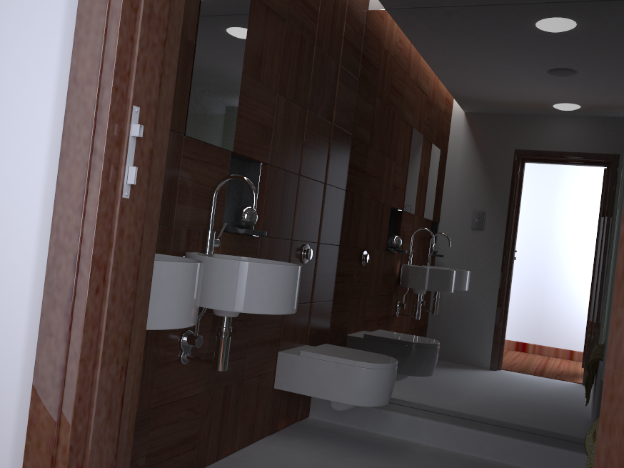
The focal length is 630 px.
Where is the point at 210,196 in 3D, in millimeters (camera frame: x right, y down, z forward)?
(-383, -142, 2393)

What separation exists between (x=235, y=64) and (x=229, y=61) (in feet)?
0.16

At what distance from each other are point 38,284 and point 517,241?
2.67 metres

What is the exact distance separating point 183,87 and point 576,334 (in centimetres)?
221

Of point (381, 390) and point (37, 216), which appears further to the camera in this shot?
point (381, 390)

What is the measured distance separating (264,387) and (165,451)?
741 millimetres

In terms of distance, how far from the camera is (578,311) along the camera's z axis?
3095 mm

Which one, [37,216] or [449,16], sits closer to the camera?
[37,216]

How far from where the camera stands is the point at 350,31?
345 centimetres

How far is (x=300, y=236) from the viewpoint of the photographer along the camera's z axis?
314cm

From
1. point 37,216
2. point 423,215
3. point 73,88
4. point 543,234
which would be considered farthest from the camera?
point 423,215

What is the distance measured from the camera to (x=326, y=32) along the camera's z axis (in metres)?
3.18

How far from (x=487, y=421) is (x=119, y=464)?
2.59 meters

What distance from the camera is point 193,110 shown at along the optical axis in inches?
88.1

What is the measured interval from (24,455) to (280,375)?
215 cm

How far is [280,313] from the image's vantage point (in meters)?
2.12

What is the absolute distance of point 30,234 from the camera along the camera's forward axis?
1.03 metres

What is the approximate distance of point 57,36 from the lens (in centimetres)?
103

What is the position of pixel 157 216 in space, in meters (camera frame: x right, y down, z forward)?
(-0.26, -0.03, 1.07)

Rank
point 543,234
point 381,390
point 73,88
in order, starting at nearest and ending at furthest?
1. point 73,88
2. point 381,390
3. point 543,234

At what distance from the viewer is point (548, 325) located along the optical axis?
10.3 ft

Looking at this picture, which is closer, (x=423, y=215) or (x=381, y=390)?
(x=381, y=390)

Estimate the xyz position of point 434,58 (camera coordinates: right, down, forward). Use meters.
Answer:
(0.67, -0.96, 3.47)
